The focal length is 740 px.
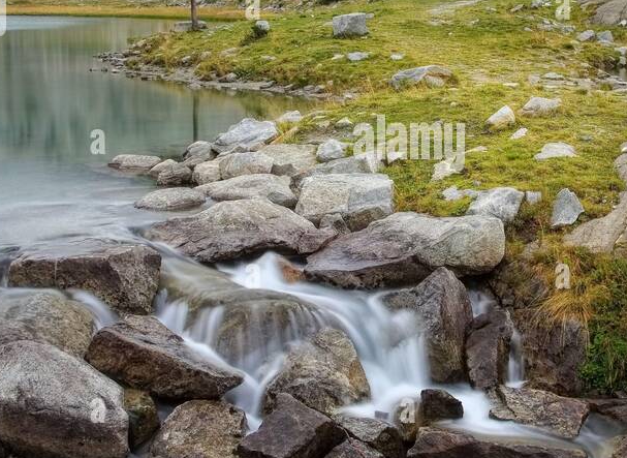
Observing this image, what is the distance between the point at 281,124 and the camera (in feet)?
92.4

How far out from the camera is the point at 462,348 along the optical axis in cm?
1336

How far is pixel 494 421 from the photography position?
1210cm

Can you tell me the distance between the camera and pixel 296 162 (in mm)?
22584

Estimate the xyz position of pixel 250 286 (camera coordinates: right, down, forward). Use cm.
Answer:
(-125, 117, 1562)

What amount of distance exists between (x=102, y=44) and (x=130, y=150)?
46.0 meters

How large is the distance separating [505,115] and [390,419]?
13.1 m

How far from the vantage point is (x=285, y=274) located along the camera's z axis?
631 inches

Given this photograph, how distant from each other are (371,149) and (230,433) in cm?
1202

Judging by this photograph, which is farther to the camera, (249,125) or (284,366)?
(249,125)

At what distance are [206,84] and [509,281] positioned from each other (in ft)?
113

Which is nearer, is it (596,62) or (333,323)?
(333,323)

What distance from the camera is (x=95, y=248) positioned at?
55.9 feet

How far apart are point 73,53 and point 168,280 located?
53.2 m

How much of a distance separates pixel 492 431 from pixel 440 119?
554 inches

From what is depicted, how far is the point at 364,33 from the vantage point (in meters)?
43.0

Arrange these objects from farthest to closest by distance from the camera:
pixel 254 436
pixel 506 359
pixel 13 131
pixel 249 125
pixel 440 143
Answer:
pixel 13 131, pixel 249 125, pixel 440 143, pixel 506 359, pixel 254 436

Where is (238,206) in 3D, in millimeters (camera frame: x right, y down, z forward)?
(-1746, -565, 18065)

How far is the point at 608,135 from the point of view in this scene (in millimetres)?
19955

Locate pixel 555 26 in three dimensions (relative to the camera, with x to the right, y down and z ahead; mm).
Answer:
(15381, -12902, 44960)

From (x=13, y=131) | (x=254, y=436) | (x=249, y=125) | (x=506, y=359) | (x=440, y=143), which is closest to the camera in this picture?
(x=254, y=436)

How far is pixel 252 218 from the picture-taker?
1761 centimetres

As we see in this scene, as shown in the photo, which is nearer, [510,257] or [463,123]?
[510,257]
